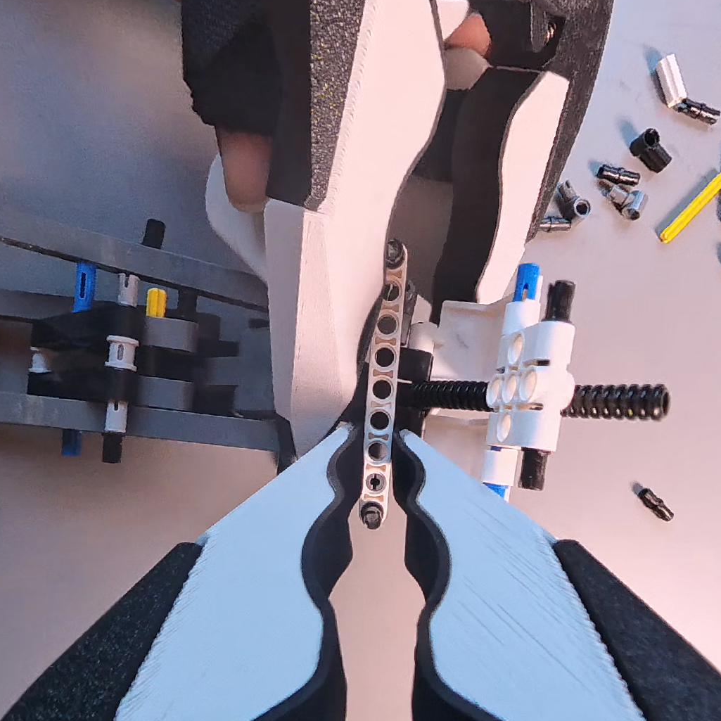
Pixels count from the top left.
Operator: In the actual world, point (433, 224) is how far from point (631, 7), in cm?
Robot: Approximately 15.1 cm.
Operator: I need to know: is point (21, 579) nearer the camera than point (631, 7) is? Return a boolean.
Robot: true
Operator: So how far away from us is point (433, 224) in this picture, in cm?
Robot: The camera is 17.9 cm from point (433, 224).
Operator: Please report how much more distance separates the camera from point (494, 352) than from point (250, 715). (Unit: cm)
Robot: Point (494, 352) sits 9.6 cm further back.
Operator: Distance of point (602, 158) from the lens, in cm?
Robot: Close to 24.3 cm.
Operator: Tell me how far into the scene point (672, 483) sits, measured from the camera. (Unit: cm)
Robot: 22.3 cm from the camera.
